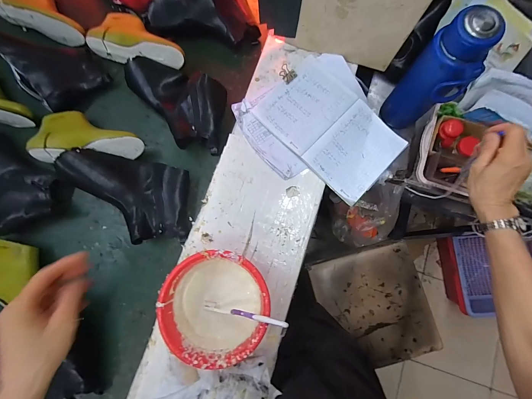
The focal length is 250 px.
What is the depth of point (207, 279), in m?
0.433
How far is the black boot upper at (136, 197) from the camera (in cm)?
53.6
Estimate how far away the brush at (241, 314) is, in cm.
45.0
